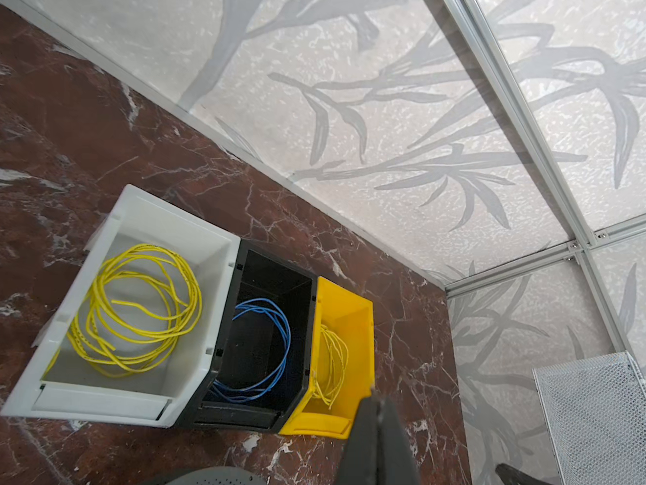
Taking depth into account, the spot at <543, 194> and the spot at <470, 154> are 218 mm apart.
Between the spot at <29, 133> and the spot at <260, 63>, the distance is 261 mm.
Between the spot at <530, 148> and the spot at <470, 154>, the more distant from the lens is the spot at <470, 154>.
